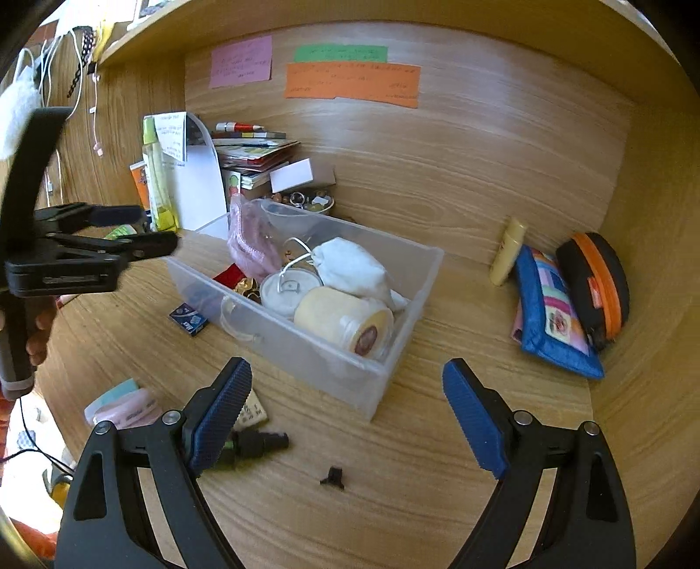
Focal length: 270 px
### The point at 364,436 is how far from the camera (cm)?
Approx. 19.3 cm.

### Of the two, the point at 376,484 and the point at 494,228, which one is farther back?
The point at 494,228.

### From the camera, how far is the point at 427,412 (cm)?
Approx. 21.1 cm.

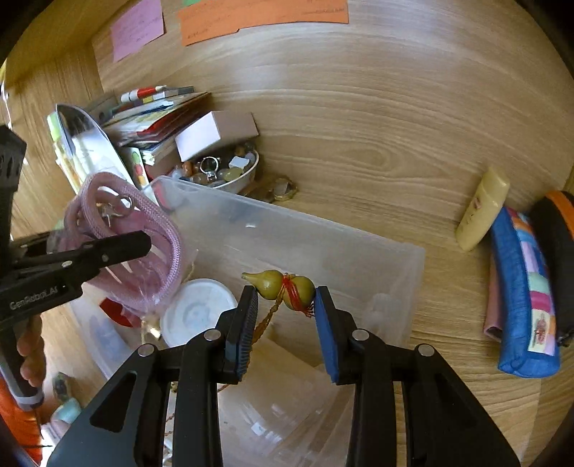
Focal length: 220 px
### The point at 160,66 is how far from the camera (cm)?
Approx. 21.6 cm.

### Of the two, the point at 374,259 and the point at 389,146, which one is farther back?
The point at 389,146.

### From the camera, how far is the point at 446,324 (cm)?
Approx. 15.1 cm.

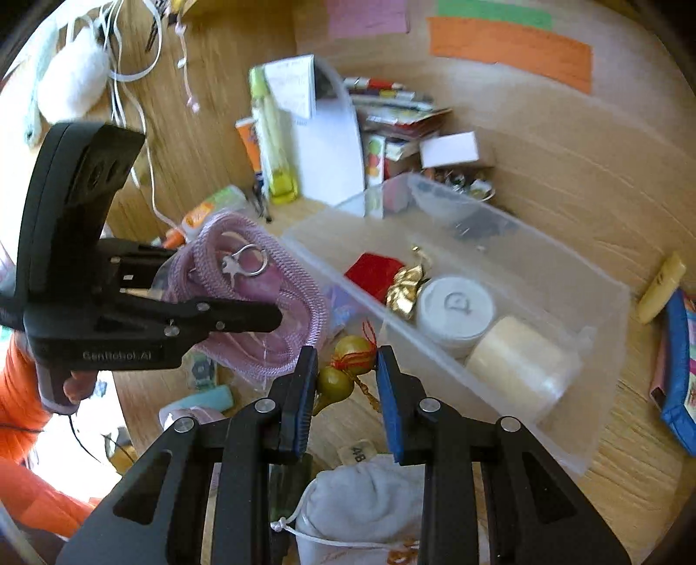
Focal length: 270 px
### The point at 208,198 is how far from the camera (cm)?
Approx. 38.0 cm.

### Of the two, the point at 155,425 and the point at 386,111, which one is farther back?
The point at 386,111.

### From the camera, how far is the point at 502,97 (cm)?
Approx. 21.8 cm.

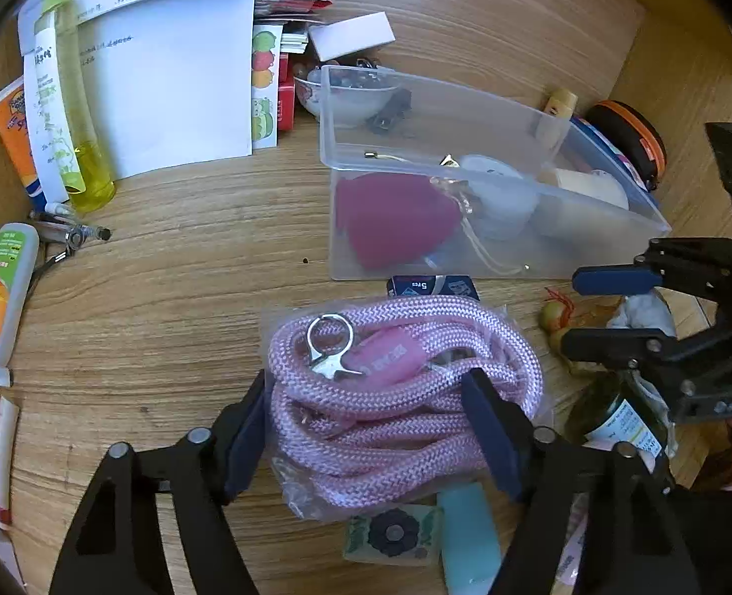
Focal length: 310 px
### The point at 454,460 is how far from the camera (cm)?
Approx. 9.5 cm.

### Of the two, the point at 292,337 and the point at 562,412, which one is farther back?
The point at 562,412.

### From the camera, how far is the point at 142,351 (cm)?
Approx. 11.9 cm.

